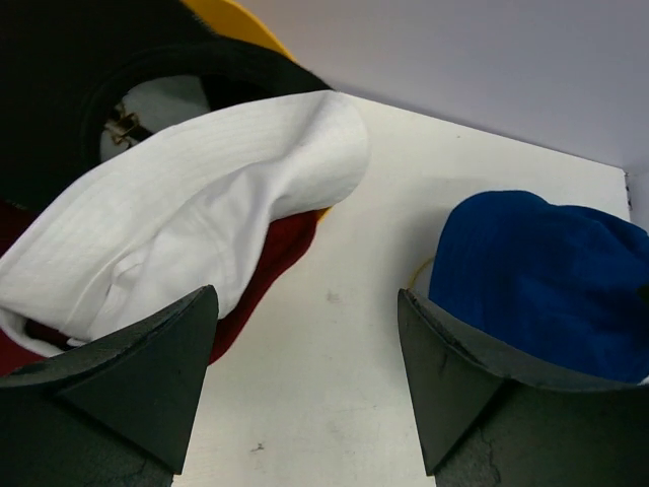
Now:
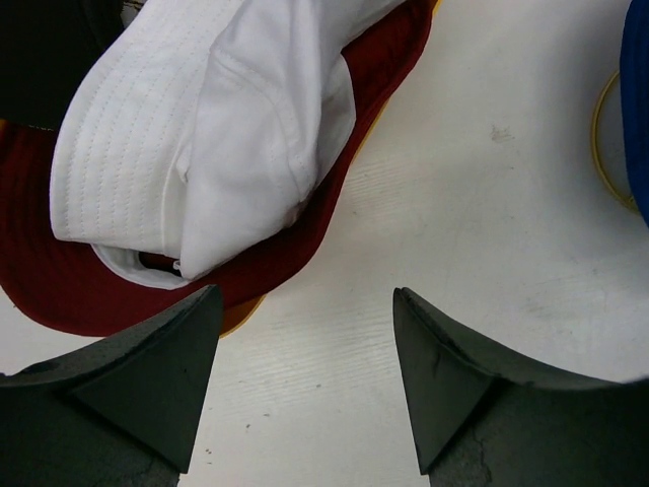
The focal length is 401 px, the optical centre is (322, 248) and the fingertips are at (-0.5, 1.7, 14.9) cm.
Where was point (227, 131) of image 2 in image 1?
[180, 257]
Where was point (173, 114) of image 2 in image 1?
[129, 226]
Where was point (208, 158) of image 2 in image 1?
[160, 271]
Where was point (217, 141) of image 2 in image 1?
[171, 262]
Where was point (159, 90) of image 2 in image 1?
[125, 207]
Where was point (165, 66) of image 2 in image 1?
[135, 192]
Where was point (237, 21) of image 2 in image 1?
[214, 197]
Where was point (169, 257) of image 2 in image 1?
[63, 333]
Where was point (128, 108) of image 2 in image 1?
[98, 213]
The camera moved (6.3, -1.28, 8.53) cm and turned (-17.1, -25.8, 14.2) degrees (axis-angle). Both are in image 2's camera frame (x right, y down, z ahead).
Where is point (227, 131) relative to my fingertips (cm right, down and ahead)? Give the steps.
Match in image 1: (180, 257)
Lens distortion: small
Without the rotation = (180, 257) rotated by (17.1, 25.8, -14.2) degrees = (356, 148)
Shift in x = 356 - 227 = 129 px
Pixels from centre = 356 - 322 = 34 px
Depth = (focal length * move right - pixels from centre * move ahead) / shift = (401 * 6.3 - 34 * 8.53) / 129 = (2526.3 - 290.02) / 129 = 2236.28 / 129 = 17.3 cm
Right of the camera = (x - centre x) * depth / focal length = (227 - 322) * 17.3 / 401 = -4.1 cm
Down from the camera = (y - centre y) * depth / focal length = (131 - 248) * 17.3 / 401 = -5.0 cm
From the fingertips = (right, down, depth) - fingertips = (-4.1, -5.0, 17.3) - (-0.5, 1.7, 14.9) = (-3.6, -6.7, 2.4) cm
Between the fingers? no
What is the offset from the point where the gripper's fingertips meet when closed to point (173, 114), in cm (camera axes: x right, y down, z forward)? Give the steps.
Match in image 1: (129, 226)
Lens distortion: small
Without the rotation = (129, 226) rotated by (17.1, 25.8, -14.2) degrees = (304, 133)
Shift in x = 304 - 173 = 131 px
Pixels from centre = 304 - 322 = -18 px
Depth = (focal length * move right - pixels from centre * move ahead) / shift = (401 * 6.3 - (-18) * 8.53) / 131 = (2526.3 - (-153.54)) / 131 = 2679.84 / 131 = 20.5 cm
Right of the camera = (x - centre x) * depth / focal length = (173 - 322) * 20.5 / 401 = -7.6 cm
Down from the camera = (y - centre y) * depth / focal length = (114 - 248) * 20.5 / 401 = -6.9 cm
From the fingertips = (right, down, depth) - fingertips = (-7.6, -6.9, 20.5) - (-0.5, 1.7, 14.9) = (-7.1, -8.6, 5.6) cm
Between the fingers? no
